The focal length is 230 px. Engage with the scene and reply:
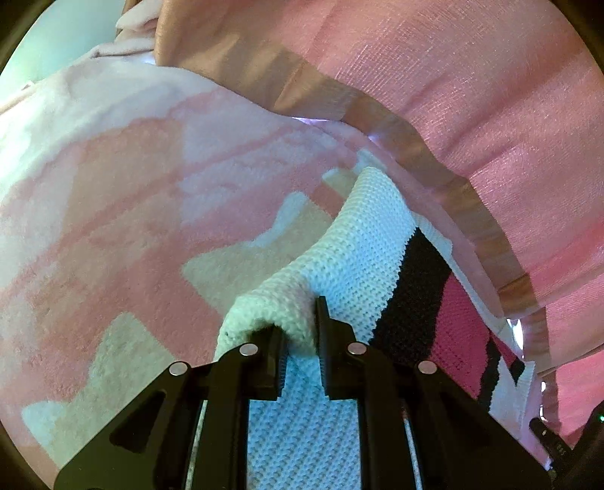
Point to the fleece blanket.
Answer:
(150, 188)

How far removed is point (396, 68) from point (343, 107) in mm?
76

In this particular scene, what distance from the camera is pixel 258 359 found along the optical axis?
79mm

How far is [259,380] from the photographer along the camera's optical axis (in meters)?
0.07

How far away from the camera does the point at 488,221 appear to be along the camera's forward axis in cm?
24.2

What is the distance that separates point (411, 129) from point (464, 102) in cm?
7.3

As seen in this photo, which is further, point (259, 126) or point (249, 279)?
point (259, 126)

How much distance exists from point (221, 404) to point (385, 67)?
0.884 feet

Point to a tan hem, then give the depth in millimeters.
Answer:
(451, 183), 242 millimeters

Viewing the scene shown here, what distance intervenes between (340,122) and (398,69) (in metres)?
0.10

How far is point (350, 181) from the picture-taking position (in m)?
0.23

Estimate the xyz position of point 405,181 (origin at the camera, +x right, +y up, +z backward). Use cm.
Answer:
(13.1, 7.7, -25.7)

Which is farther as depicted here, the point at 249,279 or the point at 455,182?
the point at 455,182

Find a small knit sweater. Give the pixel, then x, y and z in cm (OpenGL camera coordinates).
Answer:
[362,256], at (4.2, -0.8, -14.9)

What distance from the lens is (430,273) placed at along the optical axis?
0.18 metres

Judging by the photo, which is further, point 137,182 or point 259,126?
point 259,126

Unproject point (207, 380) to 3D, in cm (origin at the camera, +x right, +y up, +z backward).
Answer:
(-3.3, -4.9, -6.9)

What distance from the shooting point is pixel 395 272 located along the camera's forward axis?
16.3cm

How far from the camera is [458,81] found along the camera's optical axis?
14.5cm

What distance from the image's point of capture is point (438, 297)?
0.569 feet
